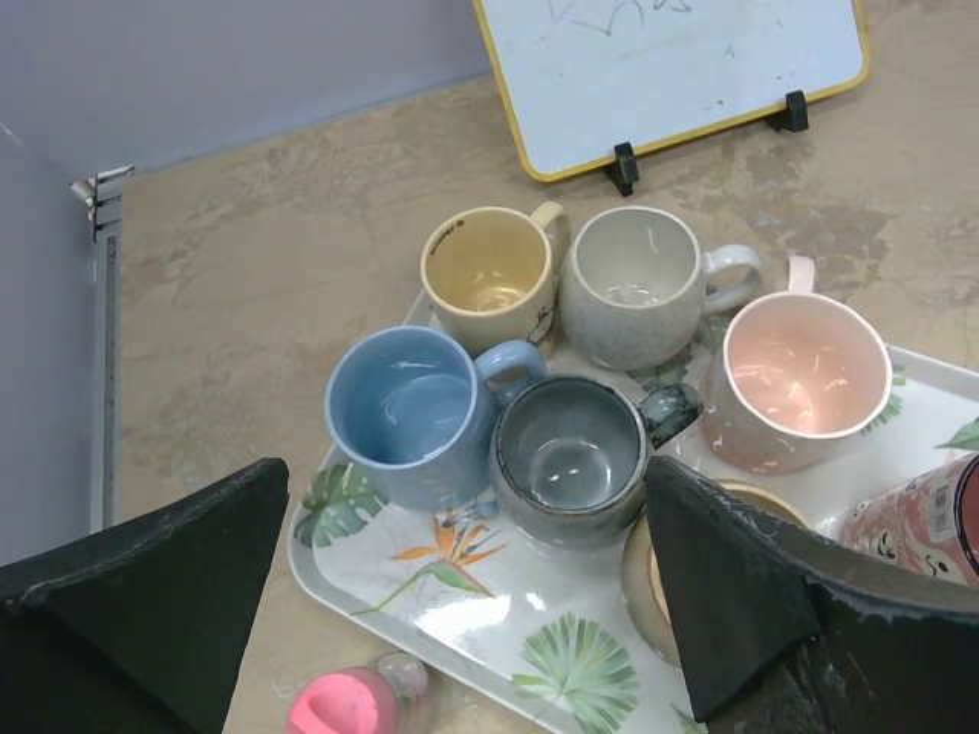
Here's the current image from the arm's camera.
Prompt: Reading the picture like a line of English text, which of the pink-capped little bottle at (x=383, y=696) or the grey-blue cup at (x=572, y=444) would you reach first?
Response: The pink-capped little bottle

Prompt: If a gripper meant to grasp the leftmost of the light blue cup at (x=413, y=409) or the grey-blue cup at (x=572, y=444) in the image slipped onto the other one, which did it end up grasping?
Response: The grey-blue cup

